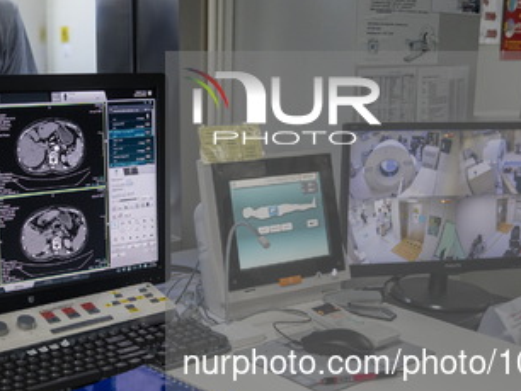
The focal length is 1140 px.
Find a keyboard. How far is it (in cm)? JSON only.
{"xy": [82, 362], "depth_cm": 165.9}
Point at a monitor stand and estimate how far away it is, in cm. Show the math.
Pixel: (441, 294)
Endpoints: (387, 289), (499, 301)
Apparent size = √((499 − 387)² + (301 − 289)²) = 113 px
Physical size ≈ 21.3 cm
Depth = focal length × physical size / apparent size = 1140 × 21.3 / 113 = 214.9 cm
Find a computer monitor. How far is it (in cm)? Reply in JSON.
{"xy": [4, 186], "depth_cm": 171.5}
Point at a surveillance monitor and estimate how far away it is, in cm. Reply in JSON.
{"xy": [452, 204], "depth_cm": 209.5}
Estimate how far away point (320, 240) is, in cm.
200.7
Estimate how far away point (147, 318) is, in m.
1.82
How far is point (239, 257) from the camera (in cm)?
191.1
